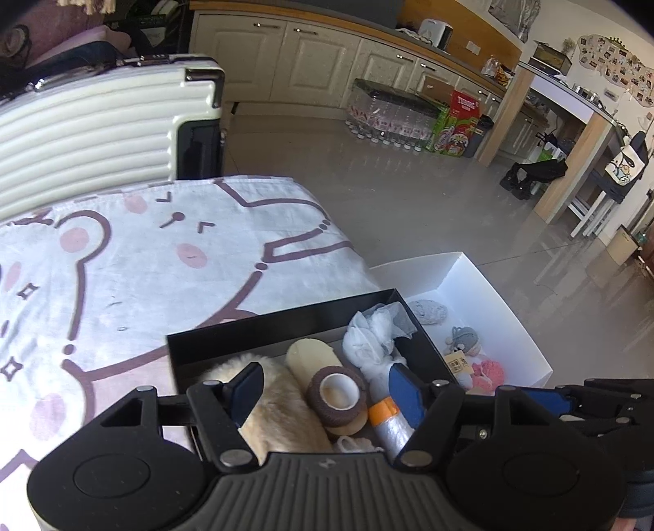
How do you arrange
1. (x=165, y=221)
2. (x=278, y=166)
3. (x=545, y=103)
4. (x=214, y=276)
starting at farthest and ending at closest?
(x=545, y=103) > (x=278, y=166) > (x=165, y=221) > (x=214, y=276)

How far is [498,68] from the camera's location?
176.9 cm

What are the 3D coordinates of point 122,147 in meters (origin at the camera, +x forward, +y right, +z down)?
(0.316, -0.287, -0.213)

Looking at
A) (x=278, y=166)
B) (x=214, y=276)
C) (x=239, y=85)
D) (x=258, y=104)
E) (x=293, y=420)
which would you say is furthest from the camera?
(x=258, y=104)

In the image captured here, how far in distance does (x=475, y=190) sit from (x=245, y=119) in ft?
3.50

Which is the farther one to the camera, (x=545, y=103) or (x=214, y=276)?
(x=545, y=103)

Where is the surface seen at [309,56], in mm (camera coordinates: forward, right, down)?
(983, -74, -1025)

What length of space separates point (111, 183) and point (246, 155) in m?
0.61

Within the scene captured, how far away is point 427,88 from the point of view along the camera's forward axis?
50.21 inches

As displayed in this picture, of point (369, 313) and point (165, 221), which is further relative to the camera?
point (165, 221)

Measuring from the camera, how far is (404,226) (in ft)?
2.70

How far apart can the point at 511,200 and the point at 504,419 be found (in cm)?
165.5

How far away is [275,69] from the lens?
98.4 cm

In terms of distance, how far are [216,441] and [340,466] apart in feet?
0.10

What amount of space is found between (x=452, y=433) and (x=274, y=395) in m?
0.13

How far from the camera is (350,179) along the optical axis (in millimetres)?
930

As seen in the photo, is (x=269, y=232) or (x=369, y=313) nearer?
(x=369, y=313)

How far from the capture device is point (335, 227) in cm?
43.6

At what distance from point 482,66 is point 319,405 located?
9.619ft

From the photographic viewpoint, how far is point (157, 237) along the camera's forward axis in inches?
13.09

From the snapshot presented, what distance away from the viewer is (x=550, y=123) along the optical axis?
69.22 inches

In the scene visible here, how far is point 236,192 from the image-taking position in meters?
0.42

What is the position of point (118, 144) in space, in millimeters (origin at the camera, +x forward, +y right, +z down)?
(310, -290, -216)
